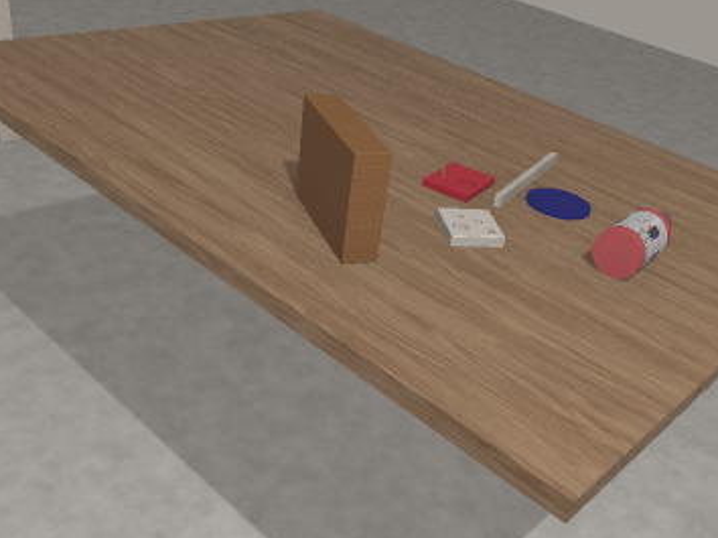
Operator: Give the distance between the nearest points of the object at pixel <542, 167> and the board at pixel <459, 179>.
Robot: approximately 3 cm
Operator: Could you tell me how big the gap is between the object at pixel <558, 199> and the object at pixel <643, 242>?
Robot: approximately 7 cm
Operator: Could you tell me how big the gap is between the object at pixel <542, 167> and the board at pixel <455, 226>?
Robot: approximately 5 cm
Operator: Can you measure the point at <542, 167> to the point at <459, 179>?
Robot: approximately 16 cm
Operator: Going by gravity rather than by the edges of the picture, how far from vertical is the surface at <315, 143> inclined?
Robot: approximately 0 deg
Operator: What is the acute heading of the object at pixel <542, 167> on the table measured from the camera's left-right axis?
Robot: approximately 58 deg
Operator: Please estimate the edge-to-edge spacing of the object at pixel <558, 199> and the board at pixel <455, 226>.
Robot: approximately 9 cm
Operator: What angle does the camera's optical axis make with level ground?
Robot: approximately 30 deg
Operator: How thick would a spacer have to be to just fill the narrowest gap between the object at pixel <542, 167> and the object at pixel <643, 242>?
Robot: approximately 16 cm
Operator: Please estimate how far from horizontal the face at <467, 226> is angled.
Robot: approximately 2 deg
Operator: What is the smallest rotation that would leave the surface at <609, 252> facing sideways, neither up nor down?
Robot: approximately 0 deg
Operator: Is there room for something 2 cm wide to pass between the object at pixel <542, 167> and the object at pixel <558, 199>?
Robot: no
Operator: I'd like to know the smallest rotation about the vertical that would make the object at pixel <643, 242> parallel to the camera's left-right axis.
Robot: approximately 49 deg
